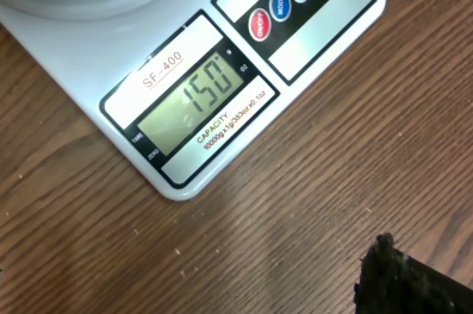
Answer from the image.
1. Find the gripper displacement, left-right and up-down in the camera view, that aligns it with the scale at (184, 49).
0.1 centimeters to the right and 2.5 centimeters up.
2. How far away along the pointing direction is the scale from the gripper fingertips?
Around 10.8 centimeters.
